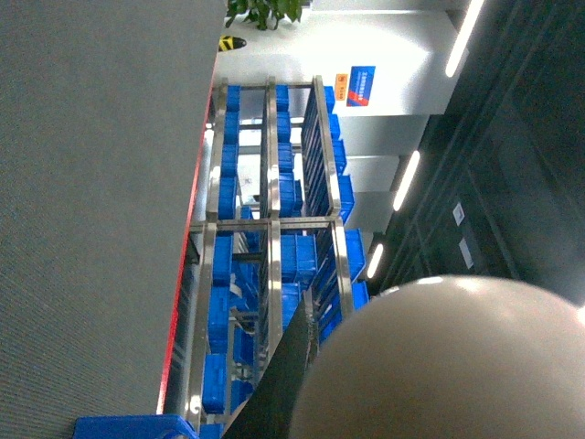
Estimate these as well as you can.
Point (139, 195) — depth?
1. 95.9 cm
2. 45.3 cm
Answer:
2
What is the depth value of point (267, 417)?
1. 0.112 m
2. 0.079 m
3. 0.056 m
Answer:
2
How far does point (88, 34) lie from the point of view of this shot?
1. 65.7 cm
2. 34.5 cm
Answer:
2
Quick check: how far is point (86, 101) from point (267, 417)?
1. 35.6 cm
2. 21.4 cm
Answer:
1
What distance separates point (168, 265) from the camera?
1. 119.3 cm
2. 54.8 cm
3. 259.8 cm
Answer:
2
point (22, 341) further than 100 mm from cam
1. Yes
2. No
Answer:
1
